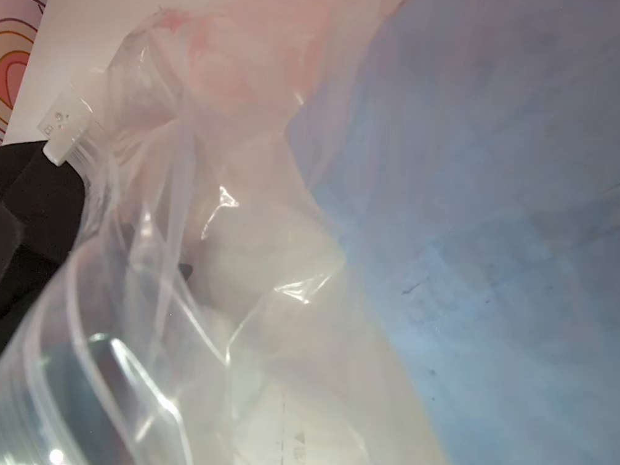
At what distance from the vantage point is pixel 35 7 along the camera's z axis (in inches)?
26.42

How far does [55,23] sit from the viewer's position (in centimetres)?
59.8

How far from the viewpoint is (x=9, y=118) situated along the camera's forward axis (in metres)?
0.65

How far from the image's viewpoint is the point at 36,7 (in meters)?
0.67

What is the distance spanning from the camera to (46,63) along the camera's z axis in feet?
1.89
